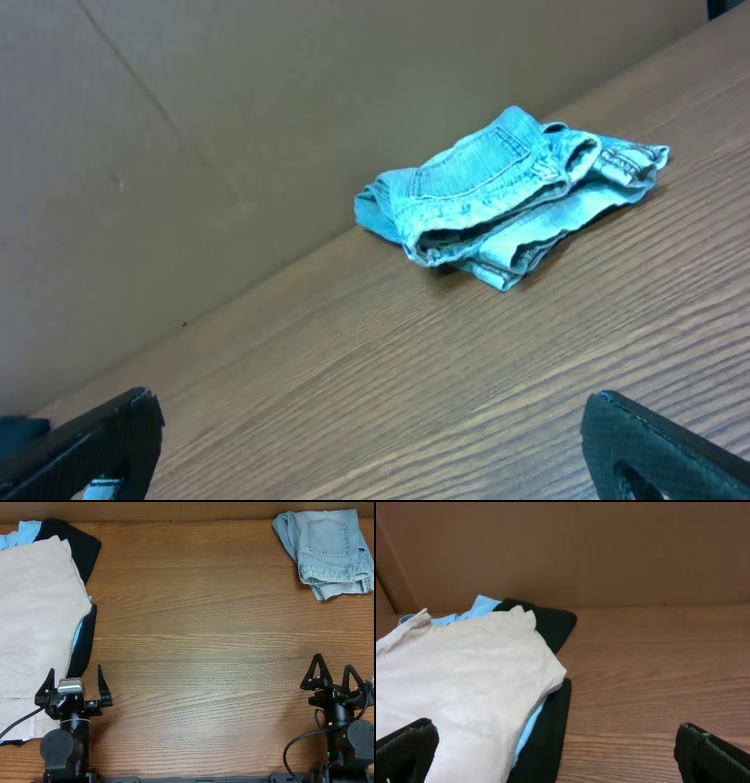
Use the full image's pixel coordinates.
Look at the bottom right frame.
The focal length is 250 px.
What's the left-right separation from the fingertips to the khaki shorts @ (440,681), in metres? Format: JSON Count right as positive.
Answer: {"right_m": -0.154}
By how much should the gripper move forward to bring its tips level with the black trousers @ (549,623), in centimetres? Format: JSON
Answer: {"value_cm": 41.7}
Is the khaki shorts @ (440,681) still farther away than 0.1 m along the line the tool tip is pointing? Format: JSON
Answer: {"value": true}
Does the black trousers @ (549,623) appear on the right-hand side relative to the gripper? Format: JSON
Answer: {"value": false}
